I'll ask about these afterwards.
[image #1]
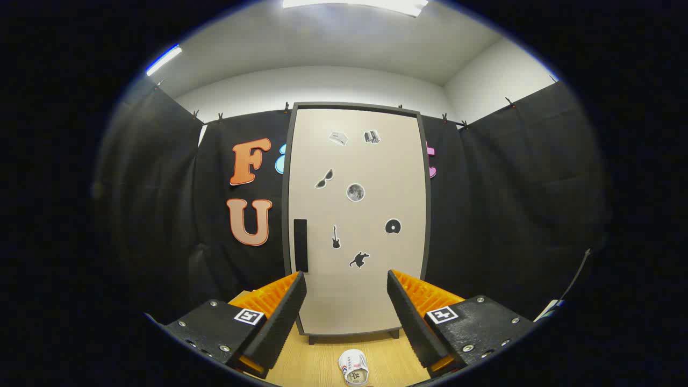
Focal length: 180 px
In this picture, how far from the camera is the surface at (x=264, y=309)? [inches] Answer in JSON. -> {"estimate_in": 3.2}
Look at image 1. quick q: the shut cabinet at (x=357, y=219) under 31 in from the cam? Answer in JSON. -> {"estimate": true}
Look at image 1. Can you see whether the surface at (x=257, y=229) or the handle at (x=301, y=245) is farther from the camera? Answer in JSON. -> {"estimate": "surface at (x=257, y=229)"}
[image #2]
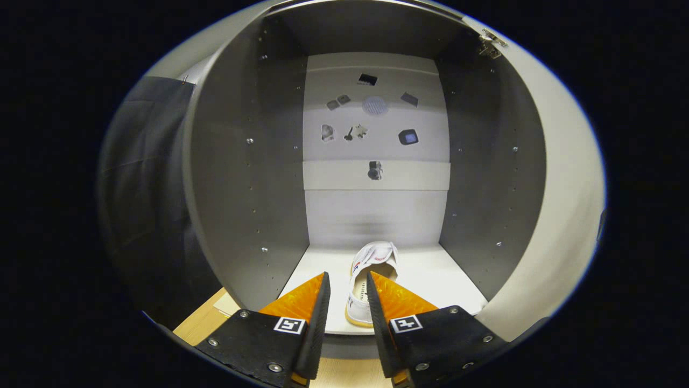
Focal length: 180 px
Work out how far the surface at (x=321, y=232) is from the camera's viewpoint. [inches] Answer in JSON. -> {"estimate_in": 16.8}
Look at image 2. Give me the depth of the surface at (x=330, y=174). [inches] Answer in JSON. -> {"estimate_in": 15.4}
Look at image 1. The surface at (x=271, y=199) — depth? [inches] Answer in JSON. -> {"estimate_in": 35.4}
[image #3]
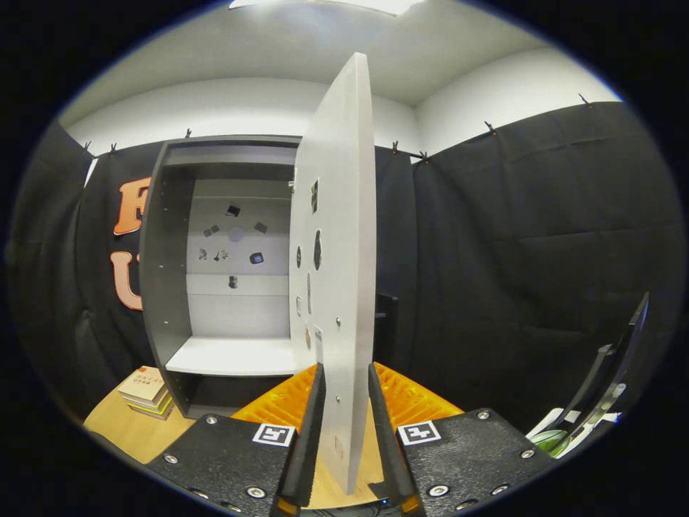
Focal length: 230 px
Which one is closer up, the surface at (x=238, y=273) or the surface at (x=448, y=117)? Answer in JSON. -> {"estimate": "surface at (x=238, y=273)"}
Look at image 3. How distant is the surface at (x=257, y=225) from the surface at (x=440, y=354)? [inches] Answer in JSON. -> {"estimate_in": 43.9}
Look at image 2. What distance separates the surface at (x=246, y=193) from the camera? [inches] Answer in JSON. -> {"estimate_in": 7.4}
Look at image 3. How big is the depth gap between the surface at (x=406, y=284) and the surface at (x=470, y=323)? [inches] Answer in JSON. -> {"estimate_in": 12.7}
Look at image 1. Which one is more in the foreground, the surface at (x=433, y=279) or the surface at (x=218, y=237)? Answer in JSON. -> {"estimate": "surface at (x=218, y=237)"}
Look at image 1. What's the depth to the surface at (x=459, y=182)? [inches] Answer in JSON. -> {"estimate_in": 42.5}
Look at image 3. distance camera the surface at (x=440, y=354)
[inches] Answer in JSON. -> {"estimate_in": 42.0}
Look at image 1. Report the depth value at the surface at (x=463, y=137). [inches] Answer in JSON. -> {"estimate_in": 43.9}
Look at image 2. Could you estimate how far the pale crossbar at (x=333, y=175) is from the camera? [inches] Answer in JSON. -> {"estimate_in": 15.4}
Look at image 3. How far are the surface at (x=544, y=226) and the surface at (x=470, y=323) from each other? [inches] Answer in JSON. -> {"estimate_in": 23.4}
